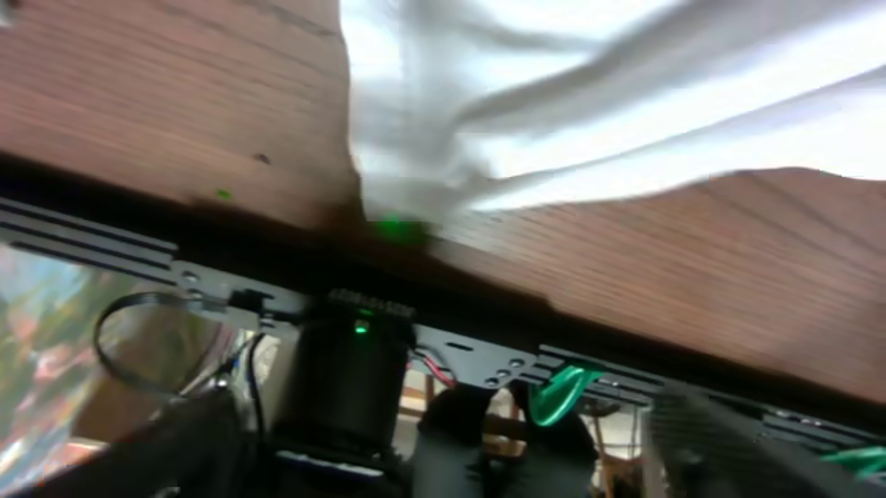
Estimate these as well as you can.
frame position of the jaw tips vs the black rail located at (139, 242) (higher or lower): lower
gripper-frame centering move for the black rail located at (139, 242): 16.0 centimeters to the left / 2.7 centimeters down
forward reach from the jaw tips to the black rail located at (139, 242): 13.9 centimeters
